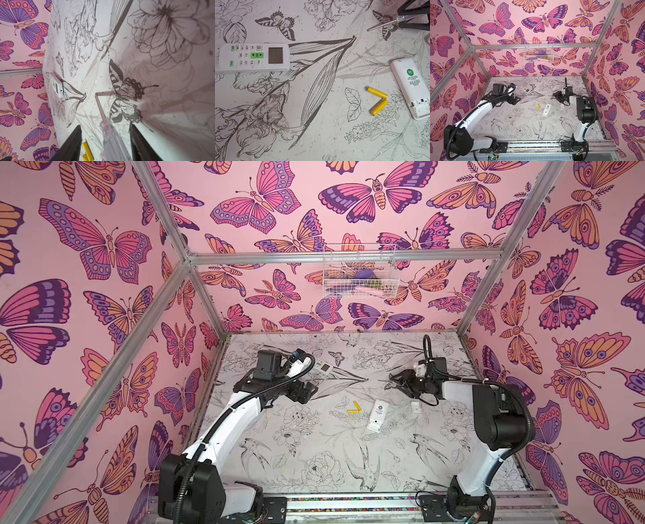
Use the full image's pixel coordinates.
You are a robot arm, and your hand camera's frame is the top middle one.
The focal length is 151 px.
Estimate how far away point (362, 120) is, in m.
0.297
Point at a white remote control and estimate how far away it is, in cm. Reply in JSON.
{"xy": [413, 88], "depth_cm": 31.8}
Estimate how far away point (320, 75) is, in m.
0.317
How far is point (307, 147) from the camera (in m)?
0.266
